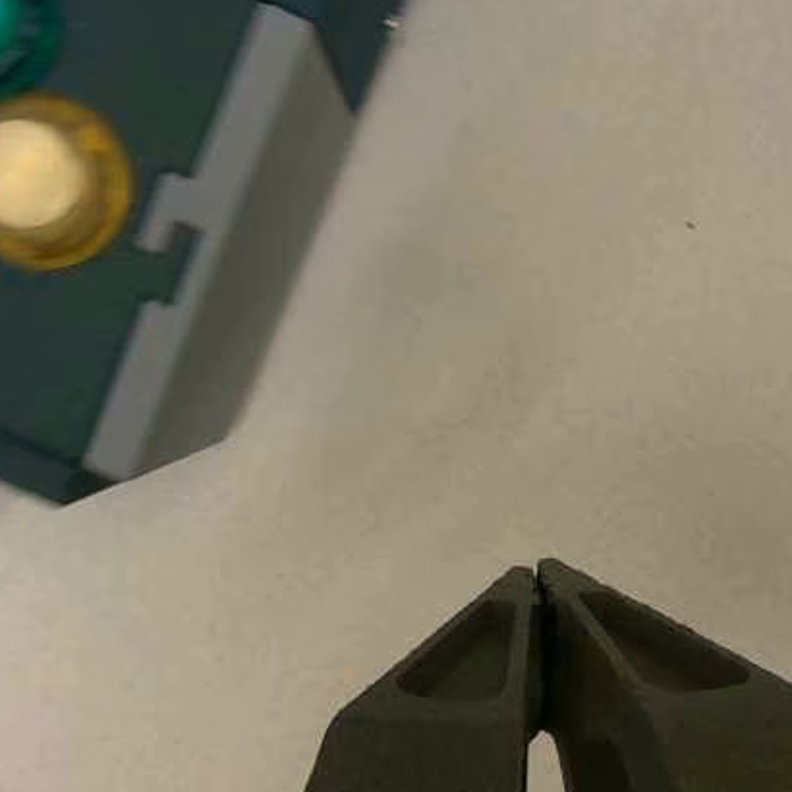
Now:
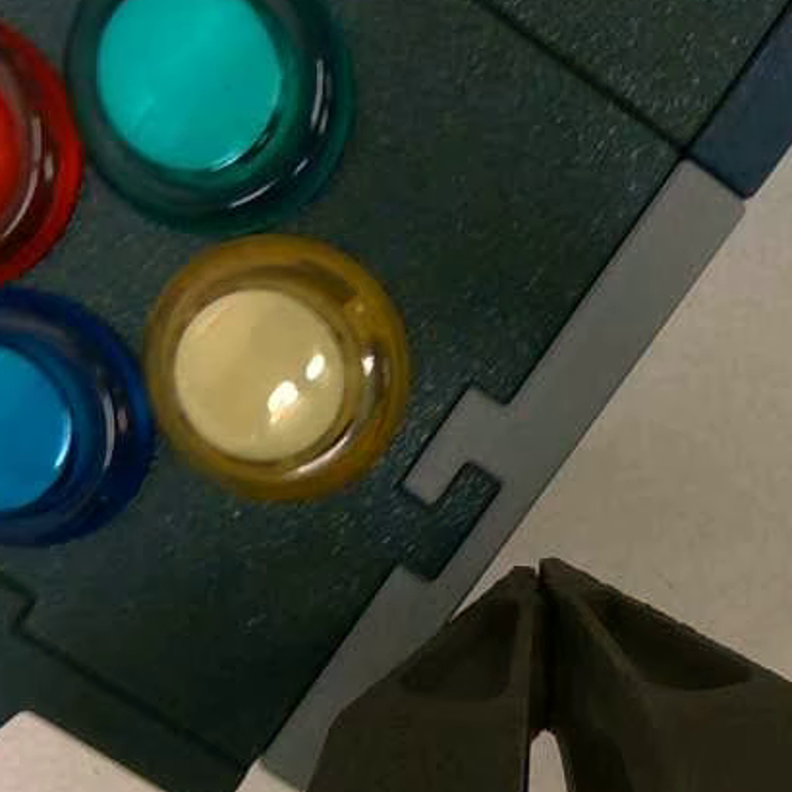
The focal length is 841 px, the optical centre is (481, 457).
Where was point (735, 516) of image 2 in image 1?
[441, 376]
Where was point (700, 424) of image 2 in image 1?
[406, 305]
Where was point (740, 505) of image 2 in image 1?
[444, 366]
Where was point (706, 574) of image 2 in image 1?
[424, 423]
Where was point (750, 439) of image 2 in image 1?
[445, 315]
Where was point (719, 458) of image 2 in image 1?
[424, 331]
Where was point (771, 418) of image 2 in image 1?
[460, 297]
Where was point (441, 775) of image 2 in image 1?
on the gripper
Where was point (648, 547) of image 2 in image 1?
[377, 404]
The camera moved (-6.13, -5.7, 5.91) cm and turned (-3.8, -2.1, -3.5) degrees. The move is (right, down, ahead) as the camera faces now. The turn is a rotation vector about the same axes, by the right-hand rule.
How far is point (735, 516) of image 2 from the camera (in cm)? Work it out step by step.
Same point in image 1: (441, 376)
Lens distortion: small
Without the rotation = (441, 376) rotated by (3.8, 2.1, 3.5) degrees = (478, 318)
Disparity in x = 478 - 735 = -257 px
Pixels from centre = 478 - 481 = -3 px
Depth = (focal length · move right - pixels from centre · move ahead) / disparity = (841 · (-6.13) - (-3) · 5.91) / (-257) = (-5155.33 - (-17.73)) / (-257) = -5137.6 / (-257) = 20.0 cm
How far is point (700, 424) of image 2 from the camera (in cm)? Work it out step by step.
Same point in image 1: (406, 305)
Lens distortion: small
Without the rotation = (406, 305) rotated by (3.8, 2.1, 3.5) degrees = (447, 244)
Disparity in x = 447 - 700 = -253 px
Pixels from centre = 447 - 481 = -34 px
Depth = (focal length · move right - pixels from centre · move ahead) / disparity = (841 · (-6.13) - (-34) · 5.91) / (-253) = (-5155.33 - (-200.94)) / (-253) = -4954.39 / (-253) = 19.6 cm
